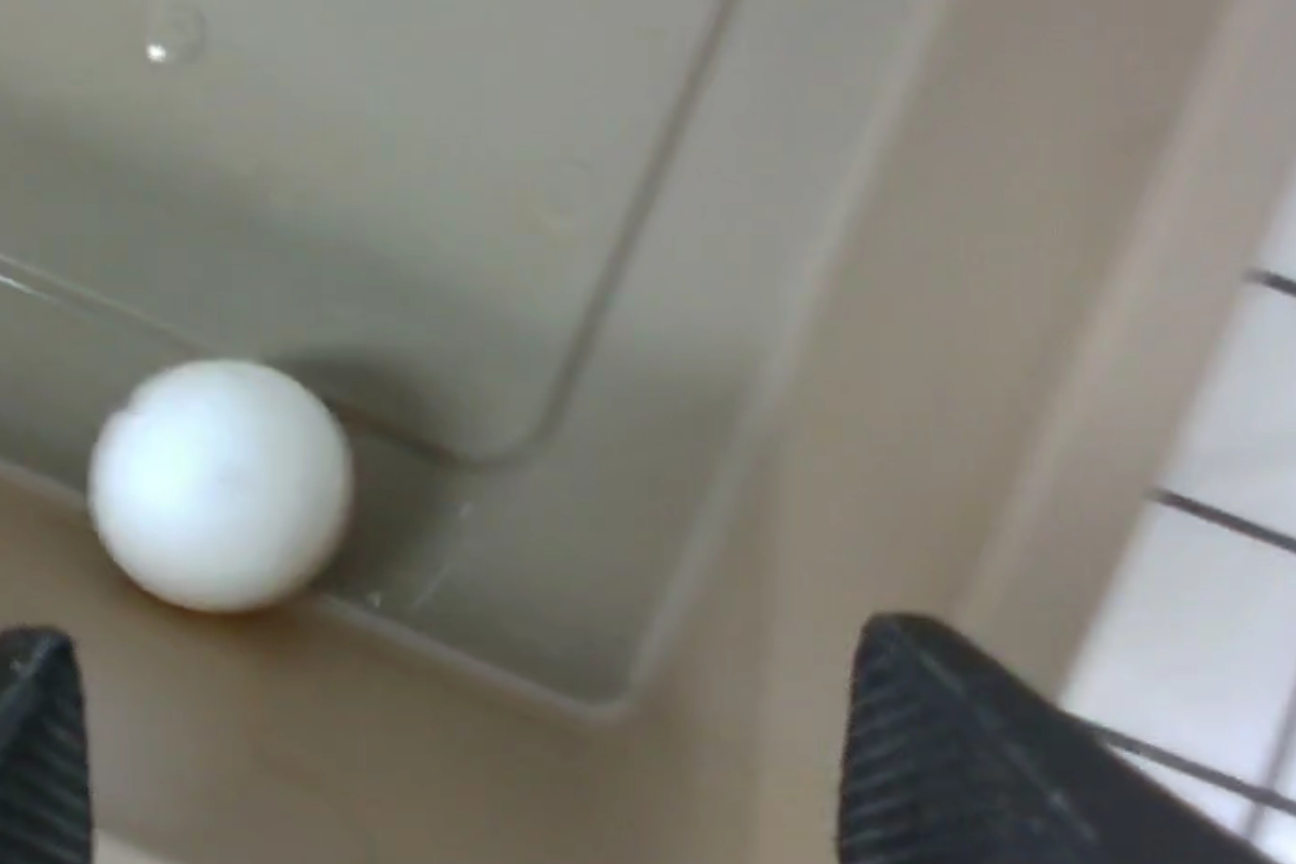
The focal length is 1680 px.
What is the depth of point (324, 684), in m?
0.26
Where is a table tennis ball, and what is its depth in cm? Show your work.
Position in the image: (222, 452)
Edges: (90, 486), (350, 486)
Span in the image = 350 - 90 = 260 px
True span: about 4.0 cm
Depth = focal length * true span / span in the image = 1680 * 4.0 / 260 = 25.8 cm
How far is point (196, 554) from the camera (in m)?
0.25
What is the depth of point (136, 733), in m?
0.22
